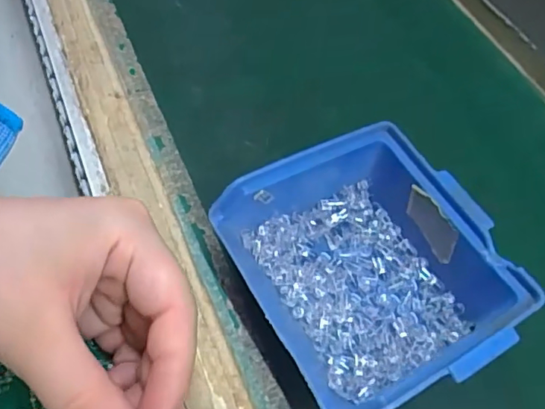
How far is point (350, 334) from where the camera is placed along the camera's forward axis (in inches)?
9.27

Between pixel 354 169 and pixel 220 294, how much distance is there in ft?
0.283

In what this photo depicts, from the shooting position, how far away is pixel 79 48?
31.2cm

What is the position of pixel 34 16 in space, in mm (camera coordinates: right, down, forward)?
(-155, -123, 337)

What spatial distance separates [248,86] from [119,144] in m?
0.088

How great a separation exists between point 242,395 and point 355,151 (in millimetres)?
115

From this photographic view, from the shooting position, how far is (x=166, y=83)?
30.2cm

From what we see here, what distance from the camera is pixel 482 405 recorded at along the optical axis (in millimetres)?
234

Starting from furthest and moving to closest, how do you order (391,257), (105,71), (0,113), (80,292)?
(105,71) → (391,257) → (0,113) → (80,292)

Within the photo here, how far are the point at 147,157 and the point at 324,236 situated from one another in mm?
99

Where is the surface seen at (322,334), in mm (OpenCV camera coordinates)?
(21, 55, 233)

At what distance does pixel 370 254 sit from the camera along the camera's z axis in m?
0.259

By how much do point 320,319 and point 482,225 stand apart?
0.252ft

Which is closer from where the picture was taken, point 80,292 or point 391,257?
point 80,292

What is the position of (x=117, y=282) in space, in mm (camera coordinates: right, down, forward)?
(-54, 27, 185)

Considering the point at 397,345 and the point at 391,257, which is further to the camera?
the point at 391,257

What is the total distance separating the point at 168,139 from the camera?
280 millimetres

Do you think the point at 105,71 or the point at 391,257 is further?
the point at 105,71

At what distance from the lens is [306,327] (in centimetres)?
23.4

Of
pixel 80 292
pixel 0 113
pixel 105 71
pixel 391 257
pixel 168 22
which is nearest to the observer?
pixel 80 292

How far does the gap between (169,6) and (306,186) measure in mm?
173

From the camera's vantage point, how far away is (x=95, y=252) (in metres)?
0.179

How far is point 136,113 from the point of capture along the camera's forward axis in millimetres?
286
